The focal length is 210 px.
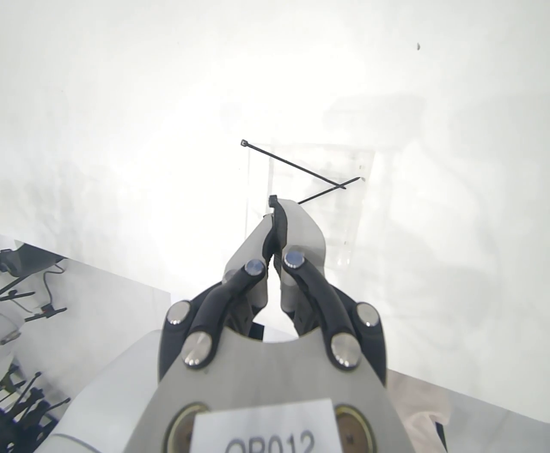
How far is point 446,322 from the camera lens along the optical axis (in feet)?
0.577

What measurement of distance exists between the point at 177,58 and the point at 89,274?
7.340 feet

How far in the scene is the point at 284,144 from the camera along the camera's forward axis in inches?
7.22

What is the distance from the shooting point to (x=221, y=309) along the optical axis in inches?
2.48

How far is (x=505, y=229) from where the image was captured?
14.8 centimetres

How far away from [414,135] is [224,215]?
0.192 m

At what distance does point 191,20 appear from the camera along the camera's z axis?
18.2cm

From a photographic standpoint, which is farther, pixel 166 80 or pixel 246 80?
pixel 166 80

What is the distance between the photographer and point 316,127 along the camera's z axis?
0.171m

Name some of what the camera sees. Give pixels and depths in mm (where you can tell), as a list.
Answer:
- tray (344, 231): 185 mm
- short tie (328, 190)
- long tie (293, 164)

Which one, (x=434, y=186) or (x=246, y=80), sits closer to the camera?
(x=434, y=186)

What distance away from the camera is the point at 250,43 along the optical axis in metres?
0.171

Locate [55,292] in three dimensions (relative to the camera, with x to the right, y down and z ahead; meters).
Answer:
(-2.350, 0.797, 1.993)

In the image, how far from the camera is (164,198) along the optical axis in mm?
245

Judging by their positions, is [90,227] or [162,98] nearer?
[162,98]

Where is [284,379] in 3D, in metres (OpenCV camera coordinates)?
(0.002, 0.052, 0.061)

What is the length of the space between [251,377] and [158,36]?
296 millimetres

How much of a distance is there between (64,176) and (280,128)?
1.180ft
